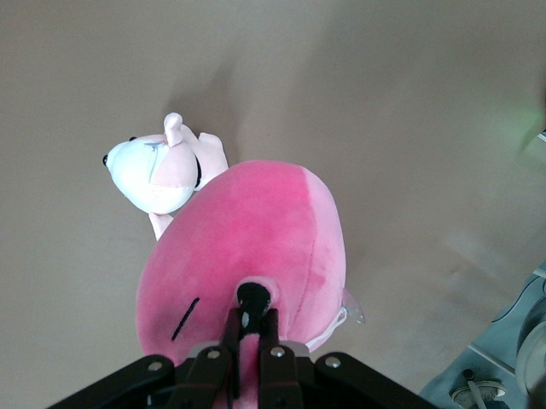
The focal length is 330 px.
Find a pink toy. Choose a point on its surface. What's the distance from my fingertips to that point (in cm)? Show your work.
Where the fingertips would meet: at (253, 325), depth: about 16.4 cm
Pink toy: at (262, 226), depth: about 20.6 cm
Ahead = object depth - fingertip depth = 20.6 - 16.4 = 4.2 cm
Right of the fingertips: about 0.3 cm
Down from the fingertips: about -4.7 cm
Straight-line distance = sqrt(ahead^2 + right^2 + down^2) = sqrt(4.2^2 + 0.3^2 + (-4.7)^2) = 6.3 cm
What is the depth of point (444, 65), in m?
0.527
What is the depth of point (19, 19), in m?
0.478
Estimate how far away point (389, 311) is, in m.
0.707
